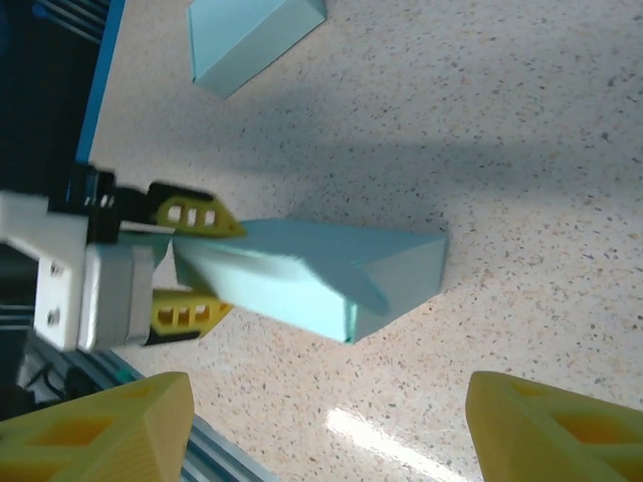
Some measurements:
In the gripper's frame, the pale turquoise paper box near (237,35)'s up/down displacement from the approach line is 87 millimeters up.
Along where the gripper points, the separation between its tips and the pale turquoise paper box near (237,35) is 356 millimeters.
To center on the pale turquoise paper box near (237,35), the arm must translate left.
